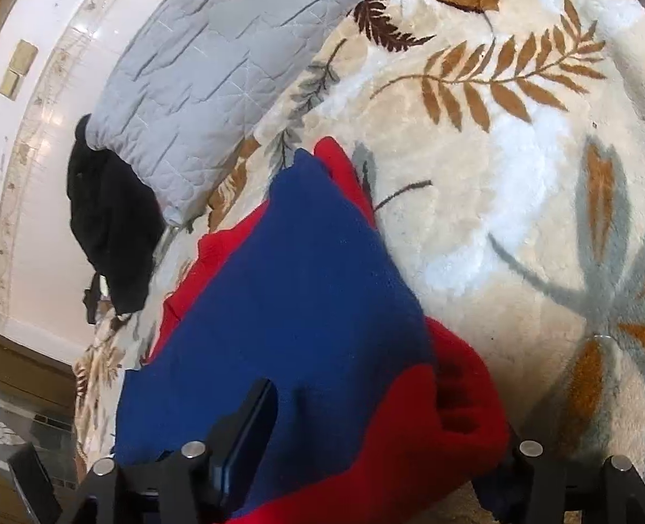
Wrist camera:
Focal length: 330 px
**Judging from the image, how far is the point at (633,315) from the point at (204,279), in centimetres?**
Just about 32.6 cm.

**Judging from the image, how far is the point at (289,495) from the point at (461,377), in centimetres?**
Just about 8.8 cm.

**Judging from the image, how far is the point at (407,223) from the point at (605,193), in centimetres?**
Just about 10.0 cm.

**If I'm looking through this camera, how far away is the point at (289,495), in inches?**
The point at (289,495) sits about 4.4 in away.

